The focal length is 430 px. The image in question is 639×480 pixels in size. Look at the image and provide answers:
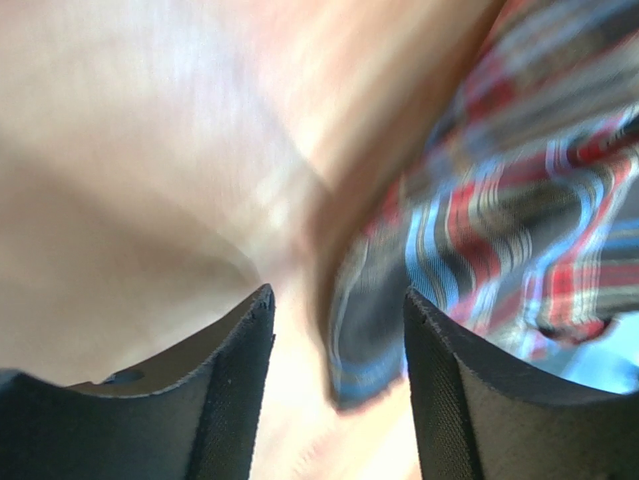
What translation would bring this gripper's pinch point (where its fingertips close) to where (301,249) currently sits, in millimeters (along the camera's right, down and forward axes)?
(-13, -17, 13)

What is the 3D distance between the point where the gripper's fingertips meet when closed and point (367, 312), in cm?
4.0

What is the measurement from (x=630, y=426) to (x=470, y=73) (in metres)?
0.168

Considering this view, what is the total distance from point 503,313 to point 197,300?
0.202 metres

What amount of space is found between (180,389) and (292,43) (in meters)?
0.104

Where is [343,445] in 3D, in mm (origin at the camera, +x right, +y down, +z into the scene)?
(13, 111, 232)

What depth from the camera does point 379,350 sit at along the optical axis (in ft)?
0.642

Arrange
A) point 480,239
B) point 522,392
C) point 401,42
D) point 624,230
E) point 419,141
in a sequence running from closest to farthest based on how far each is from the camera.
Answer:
point 522,392 < point 401,42 < point 419,141 < point 480,239 < point 624,230

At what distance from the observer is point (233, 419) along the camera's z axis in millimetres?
96

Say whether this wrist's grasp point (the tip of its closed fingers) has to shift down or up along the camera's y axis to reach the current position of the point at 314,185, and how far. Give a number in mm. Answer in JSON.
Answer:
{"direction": "up", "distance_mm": 40}

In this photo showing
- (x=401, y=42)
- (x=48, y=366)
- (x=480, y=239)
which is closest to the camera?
(x=48, y=366)

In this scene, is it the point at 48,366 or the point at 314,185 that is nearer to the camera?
the point at 48,366

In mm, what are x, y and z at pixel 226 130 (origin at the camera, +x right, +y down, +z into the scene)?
(-27, -32, 128)

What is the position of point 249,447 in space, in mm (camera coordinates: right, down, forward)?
(-18, 55, 114)

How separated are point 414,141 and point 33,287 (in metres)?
0.140

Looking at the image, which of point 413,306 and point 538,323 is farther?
point 538,323

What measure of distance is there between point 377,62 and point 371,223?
0.197 ft

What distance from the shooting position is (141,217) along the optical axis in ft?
0.402

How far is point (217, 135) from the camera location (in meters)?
0.127

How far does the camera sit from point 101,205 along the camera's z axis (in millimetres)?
115

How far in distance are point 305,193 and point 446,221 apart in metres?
0.080

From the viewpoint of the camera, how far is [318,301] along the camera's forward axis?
17.9 cm

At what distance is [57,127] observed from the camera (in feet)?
0.339

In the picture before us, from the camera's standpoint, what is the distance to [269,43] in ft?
0.414

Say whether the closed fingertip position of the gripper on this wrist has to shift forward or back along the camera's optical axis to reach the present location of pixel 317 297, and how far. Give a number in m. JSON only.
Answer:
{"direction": "forward", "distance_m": 0.029}

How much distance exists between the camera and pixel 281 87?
0.437 ft

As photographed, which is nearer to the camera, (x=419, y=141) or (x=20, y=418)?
(x=20, y=418)
